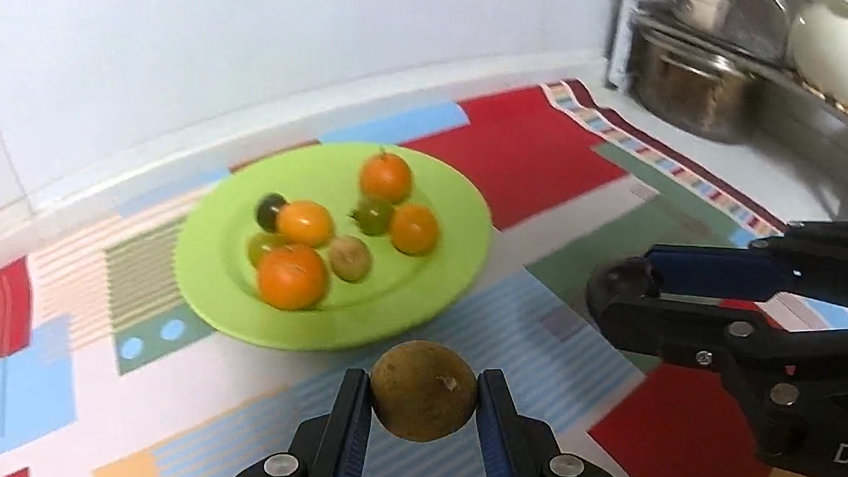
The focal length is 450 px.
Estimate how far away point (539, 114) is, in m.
0.469
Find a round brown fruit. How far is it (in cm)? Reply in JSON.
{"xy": [348, 255], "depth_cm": 26.0}
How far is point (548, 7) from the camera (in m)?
0.457
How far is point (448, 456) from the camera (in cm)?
19.6
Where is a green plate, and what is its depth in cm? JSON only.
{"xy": [401, 295], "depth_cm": 25.4}
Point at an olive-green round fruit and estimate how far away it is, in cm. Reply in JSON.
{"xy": [421, 386], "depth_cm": 10.7}
